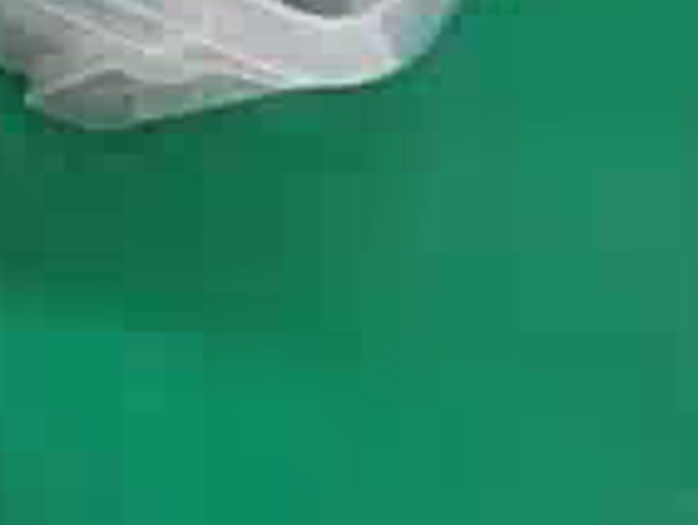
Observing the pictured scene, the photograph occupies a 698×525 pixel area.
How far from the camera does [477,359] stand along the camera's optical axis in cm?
42.2

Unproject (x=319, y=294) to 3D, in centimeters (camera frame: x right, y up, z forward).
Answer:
(-1.2, -1.1, 38.4)

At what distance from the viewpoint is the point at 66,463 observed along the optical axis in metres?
0.33

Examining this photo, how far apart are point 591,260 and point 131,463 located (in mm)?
209

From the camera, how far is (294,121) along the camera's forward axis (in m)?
0.38

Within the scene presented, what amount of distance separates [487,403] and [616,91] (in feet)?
0.47

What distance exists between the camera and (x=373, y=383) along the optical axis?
1.299ft

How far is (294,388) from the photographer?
14.87 inches

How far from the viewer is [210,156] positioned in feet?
1.18

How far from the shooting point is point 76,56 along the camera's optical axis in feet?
0.90

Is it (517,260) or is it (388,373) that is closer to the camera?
(388,373)

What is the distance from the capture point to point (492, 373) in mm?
425

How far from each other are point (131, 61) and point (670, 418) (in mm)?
305

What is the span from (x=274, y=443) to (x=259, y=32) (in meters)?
0.19

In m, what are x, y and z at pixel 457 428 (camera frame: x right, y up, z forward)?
(0.037, -0.060, 0.416)

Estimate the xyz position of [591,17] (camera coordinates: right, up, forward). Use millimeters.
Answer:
(98, 102, 459)

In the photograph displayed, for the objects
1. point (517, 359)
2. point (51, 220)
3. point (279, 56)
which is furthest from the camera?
point (517, 359)

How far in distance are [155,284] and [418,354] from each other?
107 mm

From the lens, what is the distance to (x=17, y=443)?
323mm

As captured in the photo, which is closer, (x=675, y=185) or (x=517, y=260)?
(x=517, y=260)

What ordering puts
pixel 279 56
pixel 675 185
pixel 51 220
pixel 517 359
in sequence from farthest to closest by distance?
1. pixel 675 185
2. pixel 517 359
3. pixel 51 220
4. pixel 279 56

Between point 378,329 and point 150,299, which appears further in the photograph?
point 378,329

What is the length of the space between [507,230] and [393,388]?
0.08 metres
